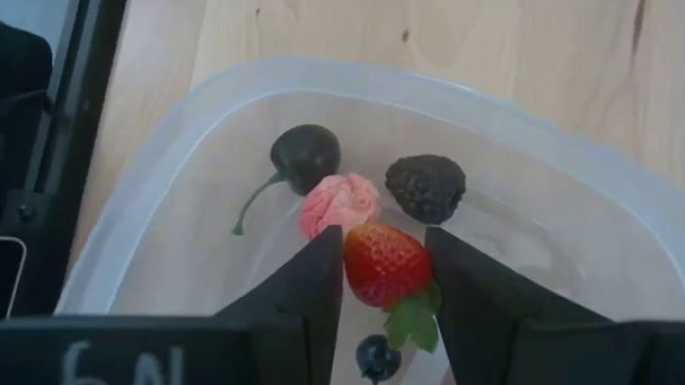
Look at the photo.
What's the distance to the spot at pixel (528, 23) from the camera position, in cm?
Looks like 14 centimetres.

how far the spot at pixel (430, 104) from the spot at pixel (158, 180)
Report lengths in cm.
Looks like 12 centimetres.

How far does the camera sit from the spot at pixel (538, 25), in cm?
About 14 centimetres from the camera.

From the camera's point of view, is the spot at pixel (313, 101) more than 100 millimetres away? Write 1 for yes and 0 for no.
1

